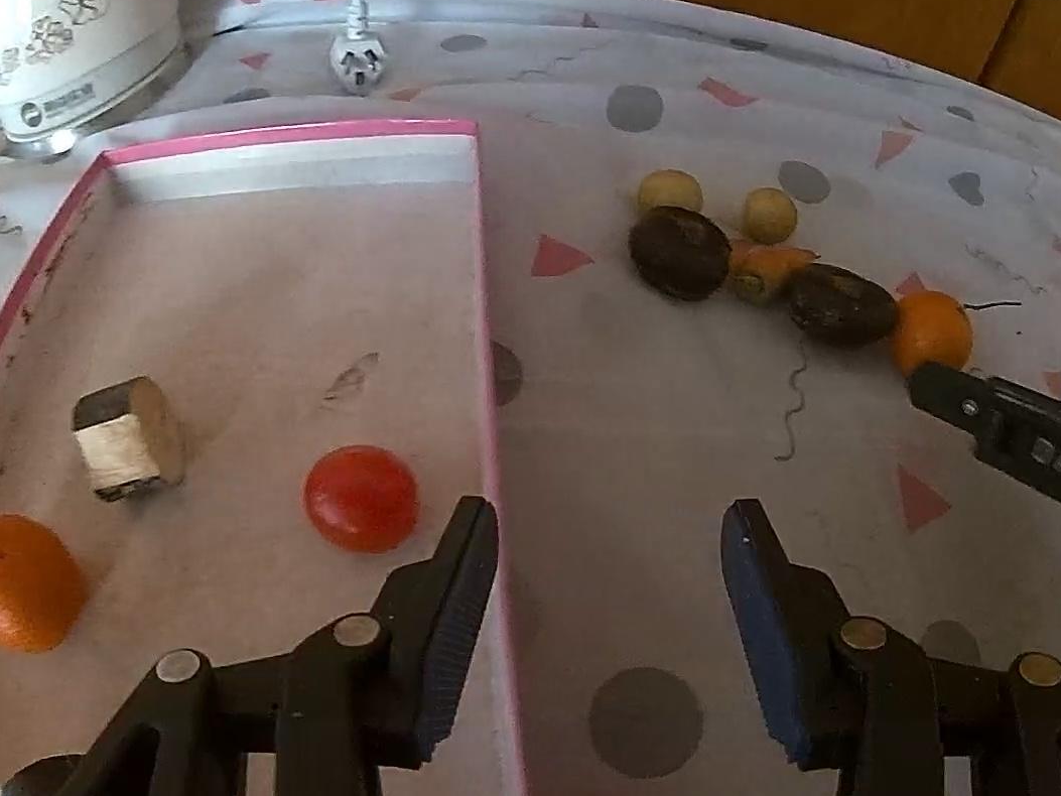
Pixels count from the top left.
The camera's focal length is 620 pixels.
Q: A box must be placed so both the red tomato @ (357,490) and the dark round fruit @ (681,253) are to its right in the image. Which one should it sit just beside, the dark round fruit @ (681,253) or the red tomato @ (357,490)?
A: The red tomato
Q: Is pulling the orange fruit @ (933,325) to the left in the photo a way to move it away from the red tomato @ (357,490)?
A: No
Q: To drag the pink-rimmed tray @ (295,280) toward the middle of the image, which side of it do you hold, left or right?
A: Right
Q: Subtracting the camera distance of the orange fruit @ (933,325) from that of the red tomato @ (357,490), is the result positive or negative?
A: Negative
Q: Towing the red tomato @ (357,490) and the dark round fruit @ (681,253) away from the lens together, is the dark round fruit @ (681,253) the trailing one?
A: No
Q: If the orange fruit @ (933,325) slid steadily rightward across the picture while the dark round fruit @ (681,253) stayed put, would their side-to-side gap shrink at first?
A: No
